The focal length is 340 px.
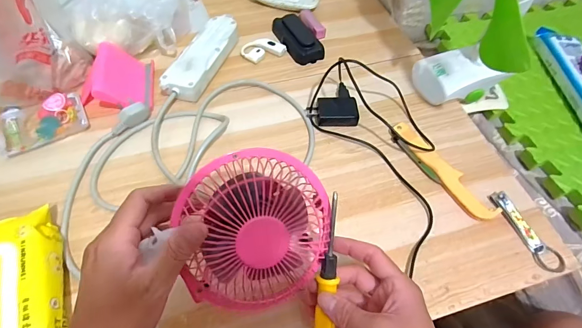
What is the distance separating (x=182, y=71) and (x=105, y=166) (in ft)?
0.530

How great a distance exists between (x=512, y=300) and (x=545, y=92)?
1.077ft

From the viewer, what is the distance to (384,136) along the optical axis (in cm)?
45.5

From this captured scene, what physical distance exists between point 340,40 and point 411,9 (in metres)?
0.160

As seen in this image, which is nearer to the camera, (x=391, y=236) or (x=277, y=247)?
(x=277, y=247)

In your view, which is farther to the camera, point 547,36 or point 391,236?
point 547,36

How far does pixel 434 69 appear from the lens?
0.499 m

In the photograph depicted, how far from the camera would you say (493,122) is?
540 mm

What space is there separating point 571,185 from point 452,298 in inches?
9.95

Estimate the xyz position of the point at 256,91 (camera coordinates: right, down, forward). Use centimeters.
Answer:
(-5.0, -10.5, 48.5)

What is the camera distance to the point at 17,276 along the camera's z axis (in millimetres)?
286

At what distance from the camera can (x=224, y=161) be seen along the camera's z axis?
0.264 metres

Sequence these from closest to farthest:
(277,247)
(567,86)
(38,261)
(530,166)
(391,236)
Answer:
(277,247) → (38,261) → (391,236) → (530,166) → (567,86)

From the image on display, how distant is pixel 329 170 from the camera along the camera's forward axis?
0.423 meters

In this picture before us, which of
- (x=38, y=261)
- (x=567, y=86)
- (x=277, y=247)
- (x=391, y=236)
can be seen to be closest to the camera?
(x=277, y=247)

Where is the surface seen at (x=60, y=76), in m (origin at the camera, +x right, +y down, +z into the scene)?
(-0.317, -0.121, 0.450)

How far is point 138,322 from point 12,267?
0.165m

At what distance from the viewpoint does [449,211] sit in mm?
400

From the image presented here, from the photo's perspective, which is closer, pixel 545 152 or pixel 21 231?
pixel 21 231

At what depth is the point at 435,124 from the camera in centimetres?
47.4

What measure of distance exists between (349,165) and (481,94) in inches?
9.33

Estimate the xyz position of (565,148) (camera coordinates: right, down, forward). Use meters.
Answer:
(0.390, -0.023, 0.492)

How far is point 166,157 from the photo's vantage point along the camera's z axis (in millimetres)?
422
